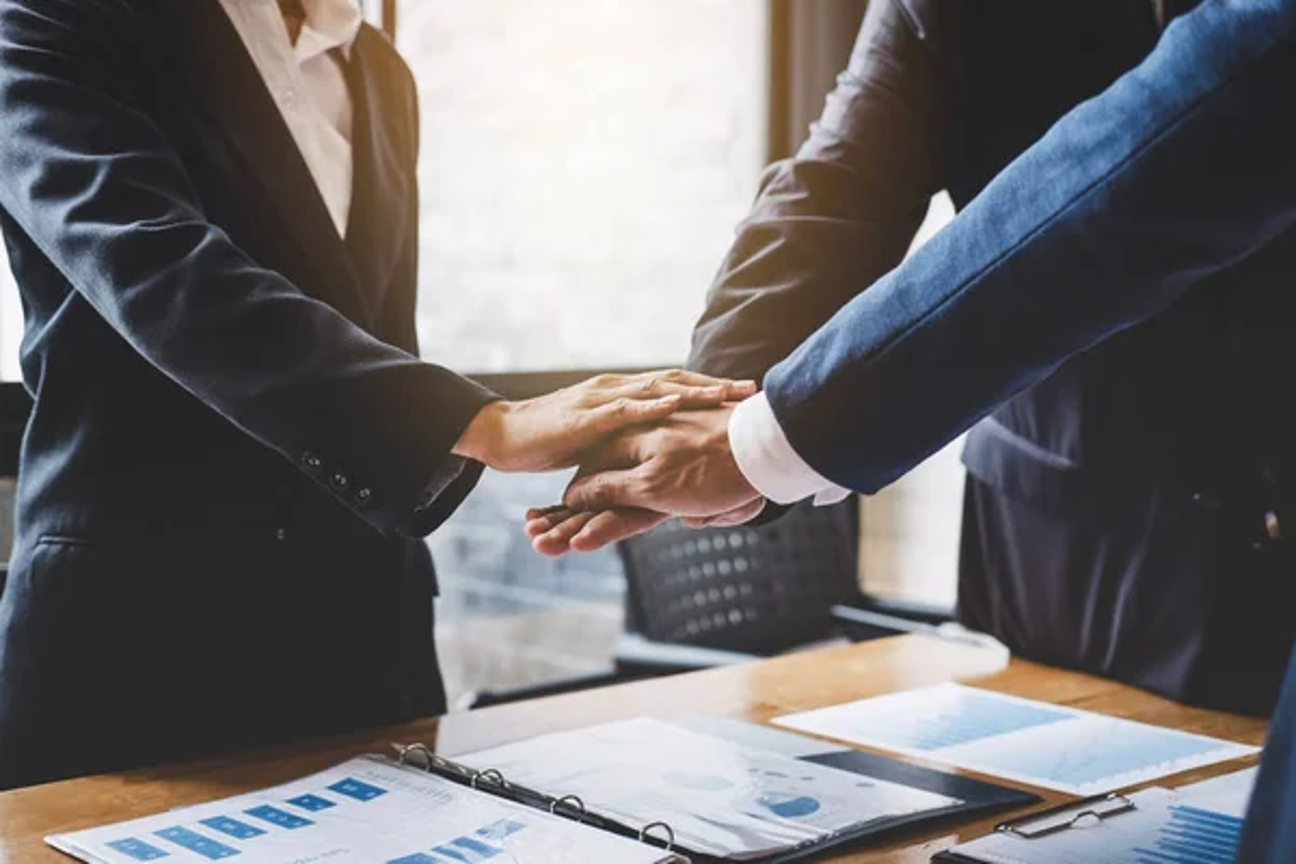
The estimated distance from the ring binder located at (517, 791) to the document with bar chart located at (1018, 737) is 0.4 meters.
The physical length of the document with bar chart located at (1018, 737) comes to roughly 0.3 meters.
